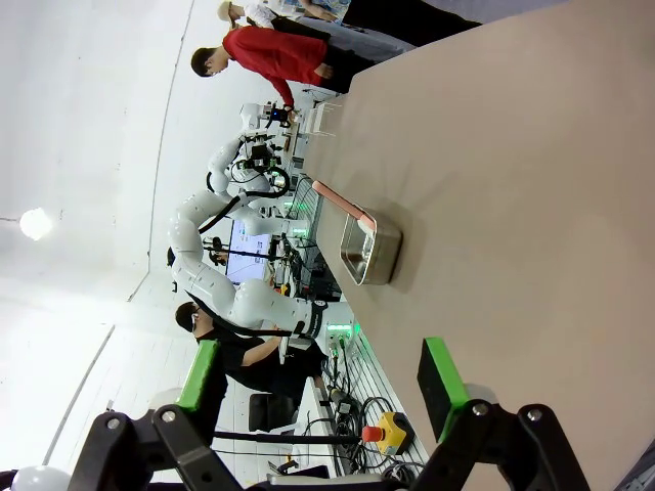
Prompt: which one closer to camera, point (x=466, y=302) or point (x=326, y=229)?
Response: point (x=466, y=302)

Prompt: Distance, point (x=577, y=301) to point (x=466, y=302), in mm? Just the number.
Response: 177

Prompt: What is the distance between point (x=100, y=171) and point (x=38, y=250), measured point to point, in mm? Just the number.
Response: 1317

Prompt: Am I right that point (x=577, y=301) is closer to the camera than point (x=509, y=161), or not?
Response: yes

Prompt: Distance of point (x=509, y=161) relative to point (x=326, y=229), in mm? Just the number.
Response: 814

Prompt: How far into the scene is point (x=38, y=250), counting from the camera, in mm? Just the number.
Response: 3460

